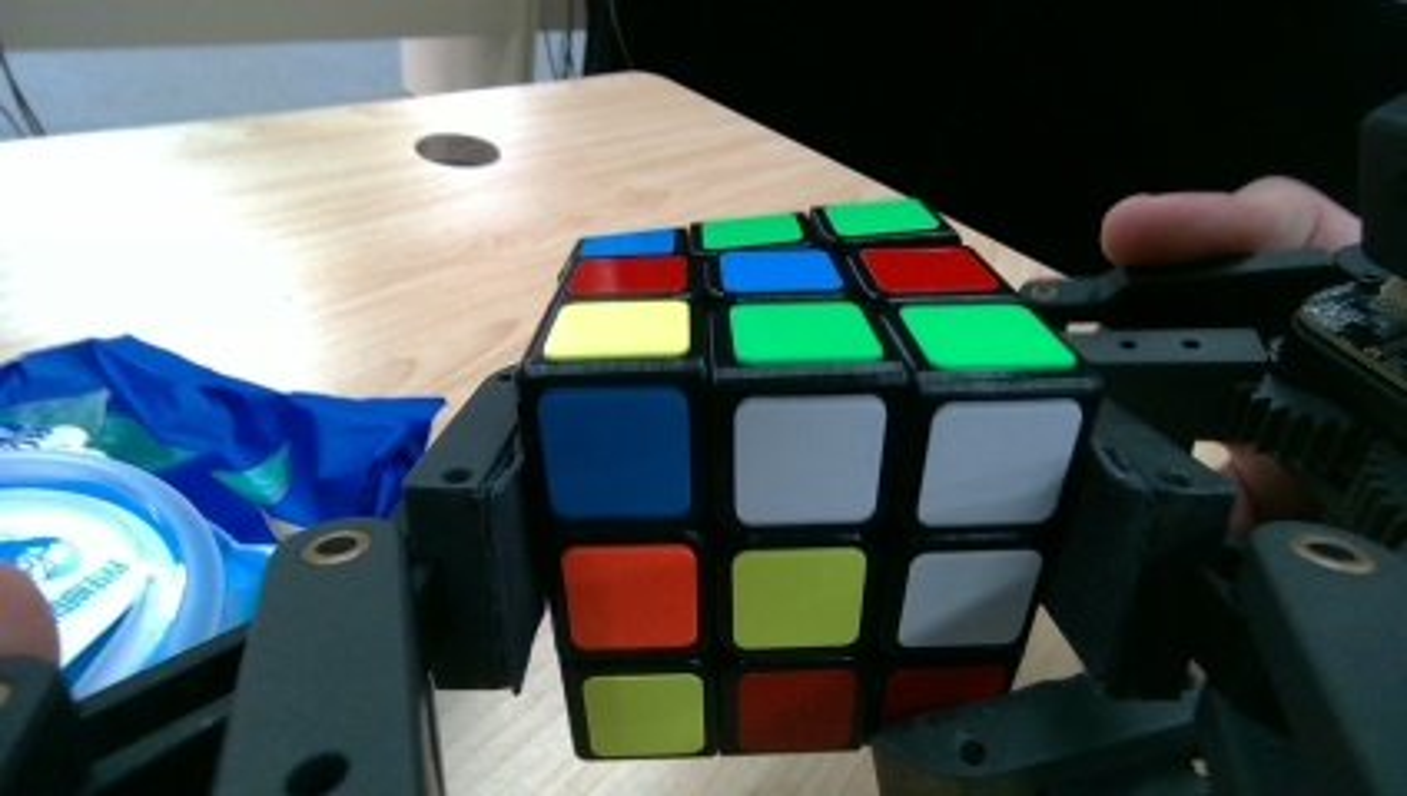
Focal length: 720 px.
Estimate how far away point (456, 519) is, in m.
0.07
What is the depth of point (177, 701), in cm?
6.3
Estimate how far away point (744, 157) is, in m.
0.52
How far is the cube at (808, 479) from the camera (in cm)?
7.6
